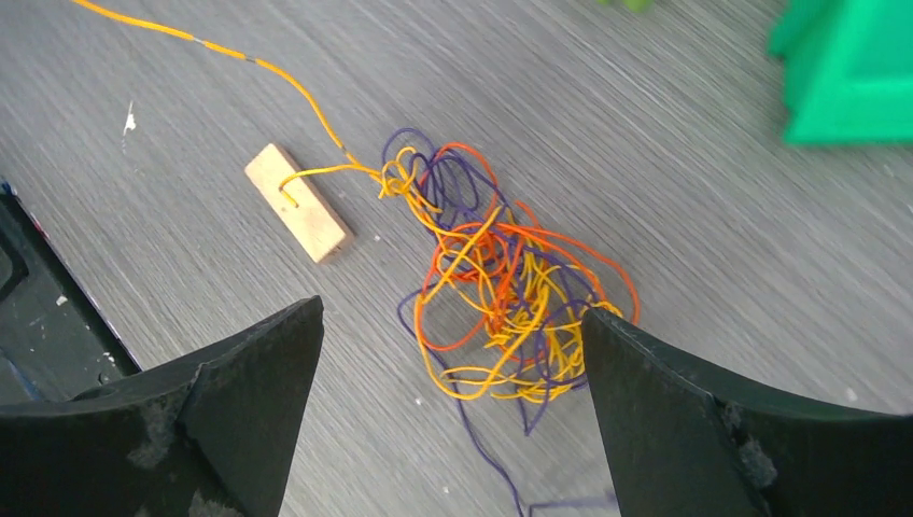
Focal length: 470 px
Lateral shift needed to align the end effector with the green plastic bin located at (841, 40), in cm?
Right: 14.4 cm
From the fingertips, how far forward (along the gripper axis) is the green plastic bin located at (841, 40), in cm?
About 9.0 cm
